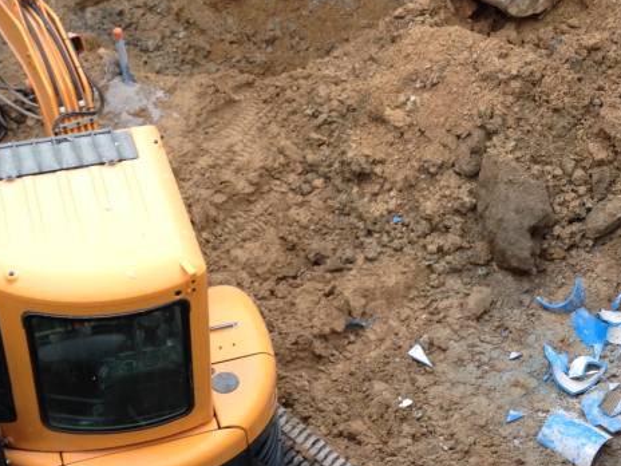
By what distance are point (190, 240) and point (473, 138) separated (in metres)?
3.17

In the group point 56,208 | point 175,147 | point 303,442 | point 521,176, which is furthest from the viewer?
point 175,147

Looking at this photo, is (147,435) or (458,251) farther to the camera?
(458,251)

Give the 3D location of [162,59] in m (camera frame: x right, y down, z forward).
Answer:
(-1.32, -1.56, 9.16)

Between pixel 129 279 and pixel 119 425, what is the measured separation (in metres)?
0.73

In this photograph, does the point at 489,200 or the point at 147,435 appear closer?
the point at 147,435

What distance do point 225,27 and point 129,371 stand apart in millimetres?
6086

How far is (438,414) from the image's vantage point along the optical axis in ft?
18.9

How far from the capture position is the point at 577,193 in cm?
656

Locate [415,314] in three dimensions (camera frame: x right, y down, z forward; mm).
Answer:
(665, 509, 6375)

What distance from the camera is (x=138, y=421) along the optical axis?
4.22 metres

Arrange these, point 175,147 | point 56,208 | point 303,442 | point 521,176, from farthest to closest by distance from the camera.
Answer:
point 175,147
point 521,176
point 303,442
point 56,208

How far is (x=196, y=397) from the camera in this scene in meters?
4.23

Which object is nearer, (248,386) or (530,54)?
(248,386)

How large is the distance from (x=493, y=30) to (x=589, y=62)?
92cm

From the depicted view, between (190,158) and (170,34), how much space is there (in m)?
2.29

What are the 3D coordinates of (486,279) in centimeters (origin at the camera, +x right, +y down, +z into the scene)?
(114, 30, 652)

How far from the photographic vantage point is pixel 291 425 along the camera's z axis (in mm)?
5509

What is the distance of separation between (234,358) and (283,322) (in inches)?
65.9

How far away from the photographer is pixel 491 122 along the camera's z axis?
6.67 meters

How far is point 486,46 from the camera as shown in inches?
276

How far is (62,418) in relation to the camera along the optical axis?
4.16m

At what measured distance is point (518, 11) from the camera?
7.17 m
